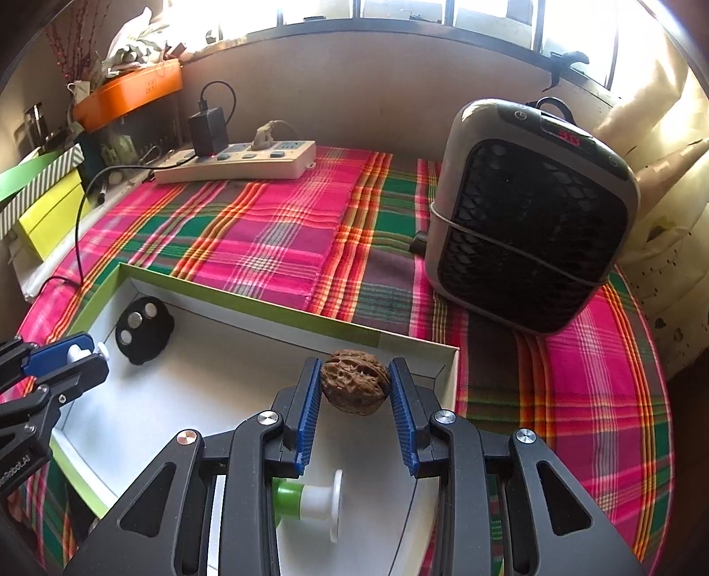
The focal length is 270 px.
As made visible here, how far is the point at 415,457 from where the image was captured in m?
0.067

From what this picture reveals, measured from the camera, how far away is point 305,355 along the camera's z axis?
14.8cm

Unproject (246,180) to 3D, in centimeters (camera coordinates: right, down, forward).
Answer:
(-12.8, -14.1, 29.2)

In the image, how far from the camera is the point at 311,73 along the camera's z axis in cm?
32.6

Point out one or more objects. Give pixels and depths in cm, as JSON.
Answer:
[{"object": "green-and-white spool", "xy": [310, 499], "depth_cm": 7.9}, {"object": "walnut", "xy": [356, 388], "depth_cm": 10.0}]

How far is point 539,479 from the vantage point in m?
0.047

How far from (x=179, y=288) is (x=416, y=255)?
0.173 meters

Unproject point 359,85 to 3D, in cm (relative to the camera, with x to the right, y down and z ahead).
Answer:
(1.1, -32.5, 32.6)

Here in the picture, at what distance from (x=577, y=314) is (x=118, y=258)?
0.395 meters

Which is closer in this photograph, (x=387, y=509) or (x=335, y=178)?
(x=387, y=509)

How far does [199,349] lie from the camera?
0.148 metres

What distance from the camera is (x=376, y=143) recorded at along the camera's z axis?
38.9cm

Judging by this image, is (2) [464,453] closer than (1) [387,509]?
Yes

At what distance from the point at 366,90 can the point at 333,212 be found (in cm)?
25.7

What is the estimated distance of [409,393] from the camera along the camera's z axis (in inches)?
3.57

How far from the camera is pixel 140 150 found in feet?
1.167

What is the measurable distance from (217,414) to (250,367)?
3.3 cm

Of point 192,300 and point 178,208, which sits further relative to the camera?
point 178,208
